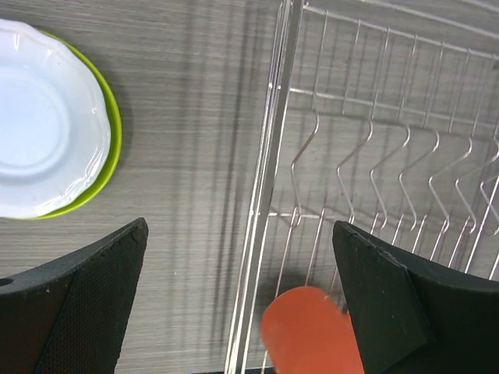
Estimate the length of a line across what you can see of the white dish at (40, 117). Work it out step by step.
True span ≈ 13.7 cm
Opposite edges: (61, 40), (61, 215)
Span in pixels = 215 − 40 = 175 px
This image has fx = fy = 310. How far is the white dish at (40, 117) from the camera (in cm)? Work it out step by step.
Depth = focal length × true span / span in pixels = 310 × 13.7 / 175 = 24.3 cm
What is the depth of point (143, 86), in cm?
26.4
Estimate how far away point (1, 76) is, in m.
0.232
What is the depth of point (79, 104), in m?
0.237
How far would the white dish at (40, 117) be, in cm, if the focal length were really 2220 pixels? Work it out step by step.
Depth = focal length × true span / span in pixels = 2220 × 13.7 / 175 = 173.8 cm
